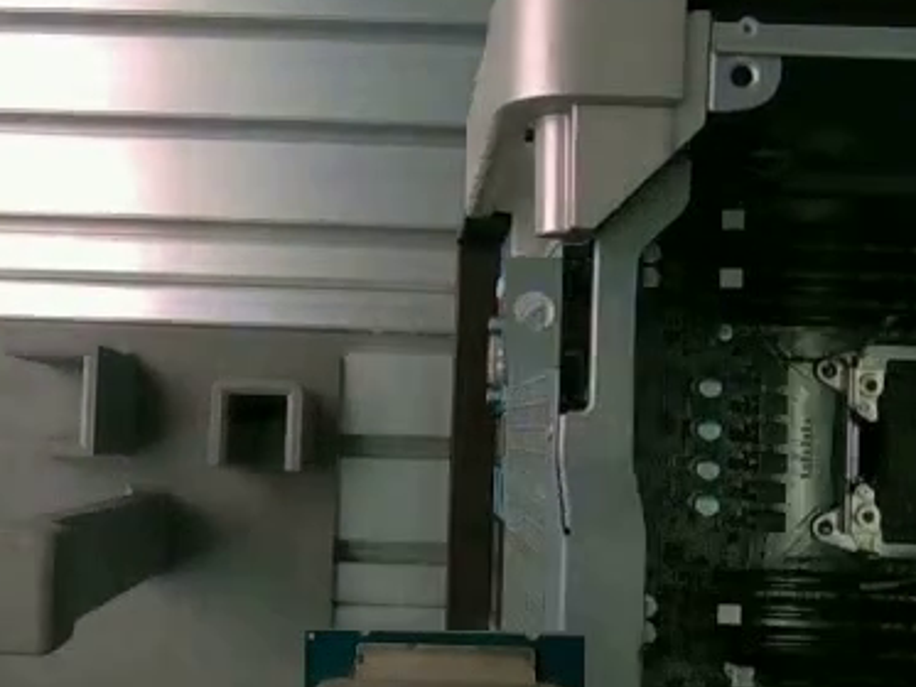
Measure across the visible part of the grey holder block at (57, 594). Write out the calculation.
Actual size ~ 2.9 cm
Endpoints: (44, 519), (65, 640)
Apparent size = sqrt((65 - 44)**2 + (640 - 519)**2) = 123 px
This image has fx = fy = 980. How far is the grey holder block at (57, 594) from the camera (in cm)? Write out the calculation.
Distance from the camera = focal length * actual size / apparent size = 980 * 2.9 / 123 = 23.1 cm
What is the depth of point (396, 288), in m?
0.370
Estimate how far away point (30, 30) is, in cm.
37.5
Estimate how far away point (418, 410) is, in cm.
36.9
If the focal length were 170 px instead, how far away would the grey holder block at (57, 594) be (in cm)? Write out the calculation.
Distance from the camera = focal length * actual size / apparent size = 170 * 2.9 / 123 = 4.0 cm
